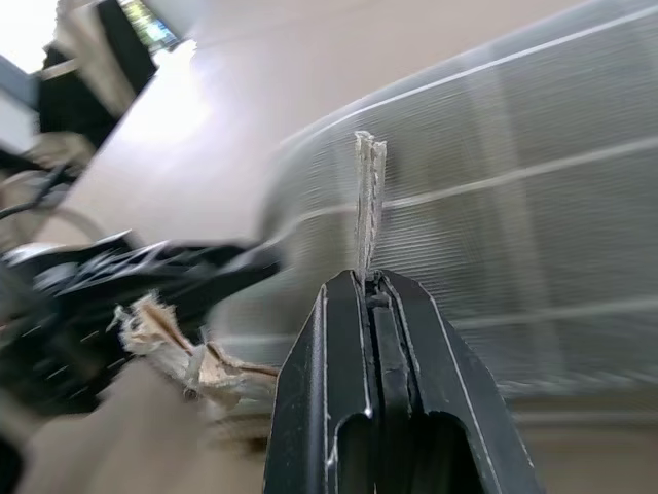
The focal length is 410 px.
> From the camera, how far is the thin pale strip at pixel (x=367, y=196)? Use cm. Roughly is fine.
10 cm
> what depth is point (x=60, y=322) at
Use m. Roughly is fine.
0.12 m
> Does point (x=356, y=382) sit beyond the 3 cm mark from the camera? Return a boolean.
true
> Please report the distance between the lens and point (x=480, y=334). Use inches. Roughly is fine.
4 in
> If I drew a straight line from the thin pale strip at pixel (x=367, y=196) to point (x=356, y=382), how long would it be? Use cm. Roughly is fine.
5 cm
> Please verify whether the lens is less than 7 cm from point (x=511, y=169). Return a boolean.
false
